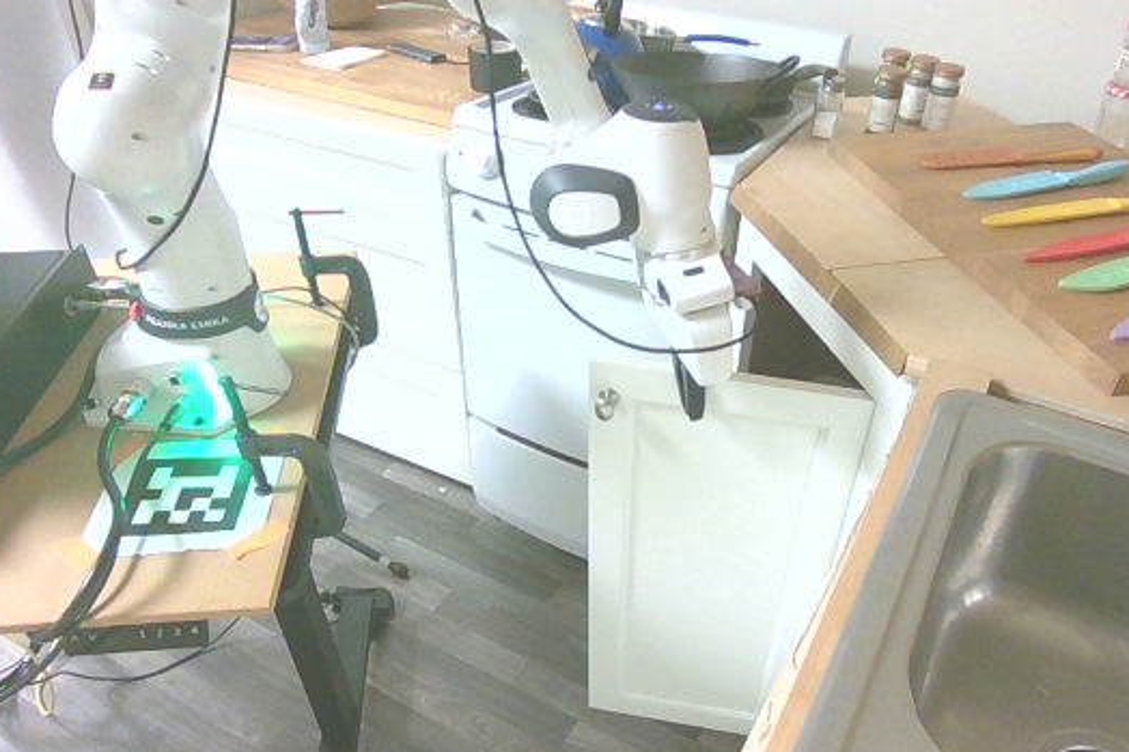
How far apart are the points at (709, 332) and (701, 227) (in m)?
0.104
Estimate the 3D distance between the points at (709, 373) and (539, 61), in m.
0.350
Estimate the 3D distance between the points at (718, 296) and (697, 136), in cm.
14.8
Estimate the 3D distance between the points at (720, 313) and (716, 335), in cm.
2.1
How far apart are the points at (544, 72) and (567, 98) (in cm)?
3.5
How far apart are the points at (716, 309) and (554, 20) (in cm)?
31.2
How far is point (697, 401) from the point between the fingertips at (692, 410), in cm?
2.0
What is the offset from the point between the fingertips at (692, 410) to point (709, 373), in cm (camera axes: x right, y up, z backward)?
0.7, 3.6, 14.2
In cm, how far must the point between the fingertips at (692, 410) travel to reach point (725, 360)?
15.4
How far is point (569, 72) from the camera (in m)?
0.847
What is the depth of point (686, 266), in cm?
83.1
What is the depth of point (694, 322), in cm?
82.0
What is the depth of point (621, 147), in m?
0.785
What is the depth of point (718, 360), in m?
0.839
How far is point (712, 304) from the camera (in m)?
0.827
